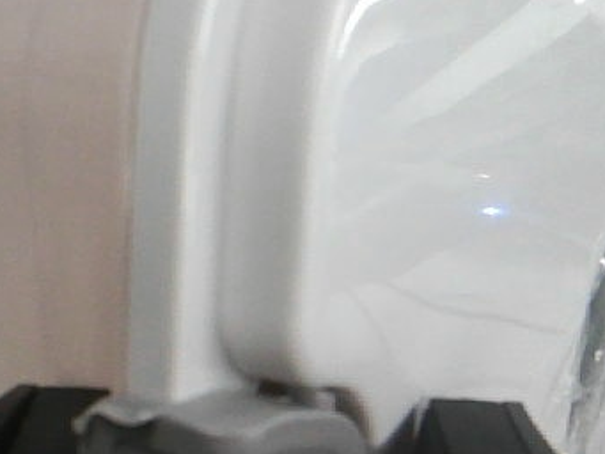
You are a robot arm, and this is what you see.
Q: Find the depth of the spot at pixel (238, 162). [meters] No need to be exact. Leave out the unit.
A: 0.09
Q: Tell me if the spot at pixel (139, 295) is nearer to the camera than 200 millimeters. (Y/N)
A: Y.
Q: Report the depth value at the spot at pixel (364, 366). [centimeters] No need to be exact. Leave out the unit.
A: 11
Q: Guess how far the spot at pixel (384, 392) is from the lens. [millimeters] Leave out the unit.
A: 111
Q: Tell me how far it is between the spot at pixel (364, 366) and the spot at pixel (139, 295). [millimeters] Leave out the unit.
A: 29
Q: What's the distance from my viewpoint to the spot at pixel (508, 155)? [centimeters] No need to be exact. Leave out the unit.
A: 13
